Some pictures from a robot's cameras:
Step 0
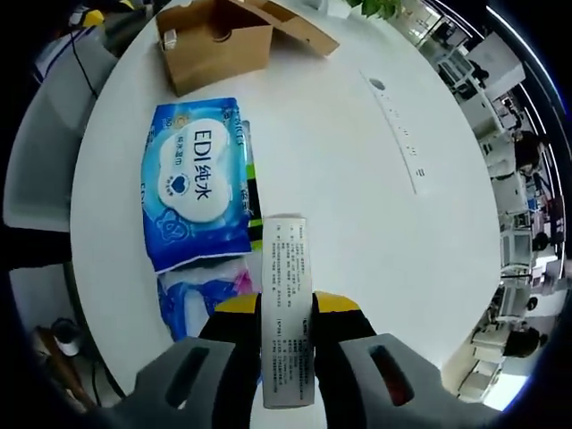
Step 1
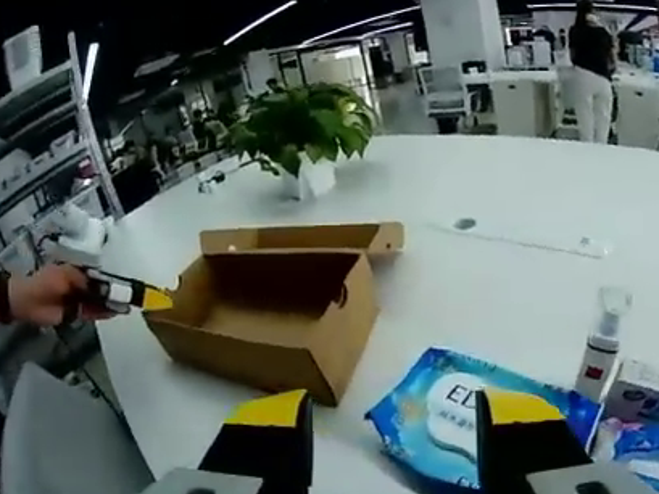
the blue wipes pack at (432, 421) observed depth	23.4 centimeters
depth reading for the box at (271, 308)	50.6 centimeters
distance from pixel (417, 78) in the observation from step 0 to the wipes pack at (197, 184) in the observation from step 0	70.5 centimeters
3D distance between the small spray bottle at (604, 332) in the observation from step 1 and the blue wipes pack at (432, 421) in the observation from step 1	15.1 centimeters
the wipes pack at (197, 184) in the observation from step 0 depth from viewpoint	15.7 centimeters
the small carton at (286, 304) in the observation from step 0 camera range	8.9 centimeters
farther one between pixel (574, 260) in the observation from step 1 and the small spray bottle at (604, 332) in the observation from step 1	pixel (574, 260) in the observation from step 1
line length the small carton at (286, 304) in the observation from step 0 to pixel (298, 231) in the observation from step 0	4.1 centimeters
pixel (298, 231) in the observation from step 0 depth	10.8 centimeters
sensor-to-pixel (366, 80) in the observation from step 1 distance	536.6 centimeters
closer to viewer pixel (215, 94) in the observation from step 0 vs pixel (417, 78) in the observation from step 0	pixel (215, 94) in the observation from step 0
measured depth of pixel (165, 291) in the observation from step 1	46.2 centimeters
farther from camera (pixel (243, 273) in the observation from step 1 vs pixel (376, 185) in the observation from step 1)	pixel (376, 185) in the observation from step 1
